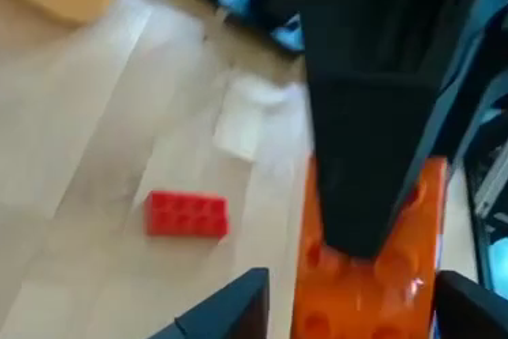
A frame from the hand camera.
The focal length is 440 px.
Relative distance to fingertips: is the red block at (183, 214) or the small orange plastic studded block at (364, 300) closer? the small orange plastic studded block
